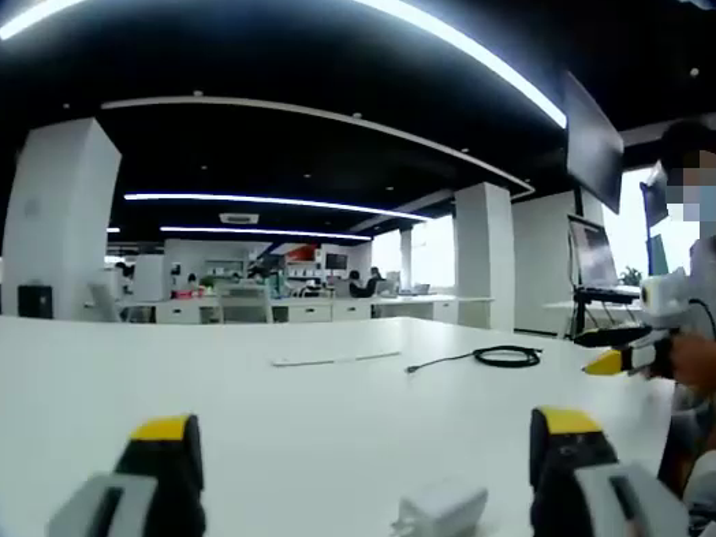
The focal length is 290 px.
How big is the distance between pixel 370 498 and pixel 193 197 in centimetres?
548.9

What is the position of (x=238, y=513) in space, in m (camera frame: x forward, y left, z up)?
(0.133, 0.085, -0.169)

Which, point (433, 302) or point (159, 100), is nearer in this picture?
point (159, 100)

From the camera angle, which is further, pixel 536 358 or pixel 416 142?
pixel 416 142

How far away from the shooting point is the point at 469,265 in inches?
183.66

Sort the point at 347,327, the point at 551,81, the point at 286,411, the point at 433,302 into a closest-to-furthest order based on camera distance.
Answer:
the point at 286,411, the point at 347,327, the point at 551,81, the point at 433,302

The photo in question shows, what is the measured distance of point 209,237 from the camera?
5608mm

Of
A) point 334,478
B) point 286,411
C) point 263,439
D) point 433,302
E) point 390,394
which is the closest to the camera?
point 334,478

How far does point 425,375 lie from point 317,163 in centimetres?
400.7

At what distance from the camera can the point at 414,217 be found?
19.754ft

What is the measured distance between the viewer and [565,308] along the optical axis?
187.4 cm

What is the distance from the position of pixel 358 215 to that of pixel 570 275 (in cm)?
534.3

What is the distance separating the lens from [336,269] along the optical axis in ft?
18.975

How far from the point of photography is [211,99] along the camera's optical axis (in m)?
2.134

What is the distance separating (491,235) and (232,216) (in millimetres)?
4903

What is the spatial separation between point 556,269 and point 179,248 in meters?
7.513

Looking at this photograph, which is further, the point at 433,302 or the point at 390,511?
the point at 433,302

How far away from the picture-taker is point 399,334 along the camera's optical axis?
3.006 ft

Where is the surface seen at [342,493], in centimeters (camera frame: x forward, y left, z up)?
(17.1, 1.3, -17.2)

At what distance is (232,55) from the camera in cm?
176.8

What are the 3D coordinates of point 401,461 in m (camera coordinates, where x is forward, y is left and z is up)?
(0.217, -0.039, -0.174)

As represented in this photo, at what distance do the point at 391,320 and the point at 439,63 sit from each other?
7.654ft

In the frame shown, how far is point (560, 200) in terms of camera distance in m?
4.210
